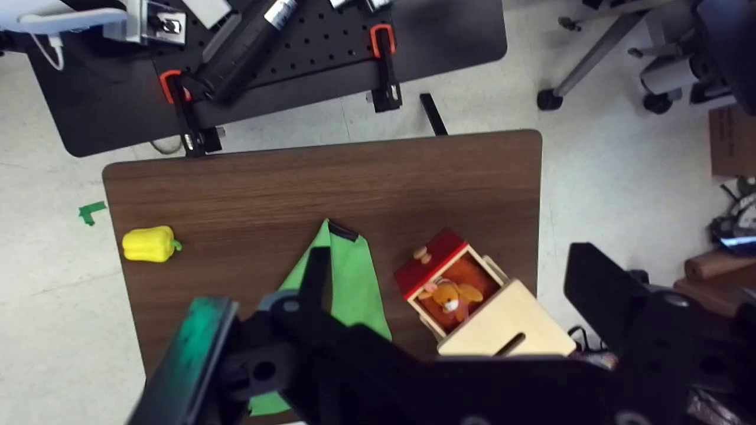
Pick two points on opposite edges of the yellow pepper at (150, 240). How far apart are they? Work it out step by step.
Physical span ≈ 4.9 cm
Opposite edges: (149, 227), (153, 263)
Span in pixels = √((153 − 149)² + (263 − 227)²) = 36 px
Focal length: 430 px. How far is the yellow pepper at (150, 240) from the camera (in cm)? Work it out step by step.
Depth = focal length × physical span / span in pixels = 430 × 4.9 / 36 = 58.5 cm
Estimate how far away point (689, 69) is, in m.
0.827
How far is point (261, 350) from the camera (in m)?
0.111
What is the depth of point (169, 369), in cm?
9.0
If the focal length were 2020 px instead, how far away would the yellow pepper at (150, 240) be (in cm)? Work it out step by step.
Depth = focal length × physical span / span in pixels = 2020 × 4.9 / 36 = 274.9 cm
